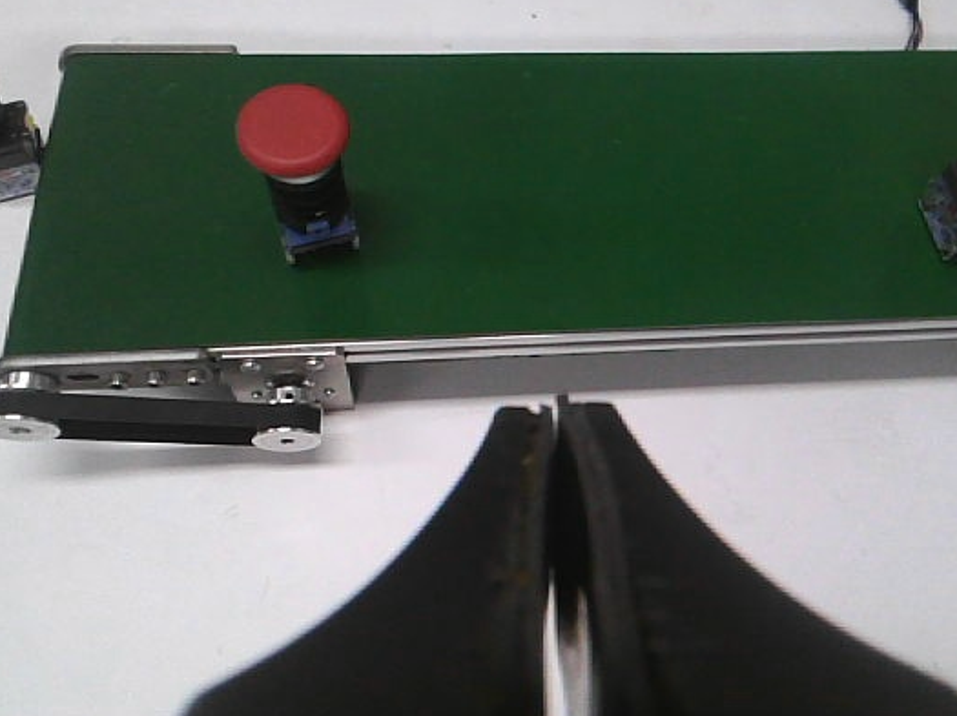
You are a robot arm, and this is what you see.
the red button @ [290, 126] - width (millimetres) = 37
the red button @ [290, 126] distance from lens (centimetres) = 30.7
